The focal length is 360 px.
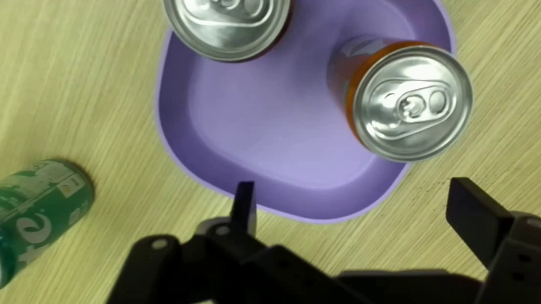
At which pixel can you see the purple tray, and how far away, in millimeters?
(272,142), 284 millimeters

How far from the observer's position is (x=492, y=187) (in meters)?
0.284

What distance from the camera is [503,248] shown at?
0.096 meters

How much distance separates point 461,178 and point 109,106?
250 mm

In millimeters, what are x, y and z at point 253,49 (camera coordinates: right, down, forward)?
(-7, -44, 155)

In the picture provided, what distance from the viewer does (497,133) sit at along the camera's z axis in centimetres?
27.0

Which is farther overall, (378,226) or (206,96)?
(378,226)

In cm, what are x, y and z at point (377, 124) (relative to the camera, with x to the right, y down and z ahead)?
(4.9, -1.3, 16.3)

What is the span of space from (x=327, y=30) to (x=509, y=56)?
132mm

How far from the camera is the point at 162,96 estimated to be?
25.1 cm

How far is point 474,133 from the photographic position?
27.1 centimetres

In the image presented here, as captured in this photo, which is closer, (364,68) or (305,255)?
(364,68)

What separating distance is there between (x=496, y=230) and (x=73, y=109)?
0.291m

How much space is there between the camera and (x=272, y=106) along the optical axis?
275 mm

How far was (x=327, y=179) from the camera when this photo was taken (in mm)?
291

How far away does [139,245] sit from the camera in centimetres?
10.9

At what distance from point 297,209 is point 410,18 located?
161 mm

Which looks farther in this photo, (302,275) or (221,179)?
(221,179)
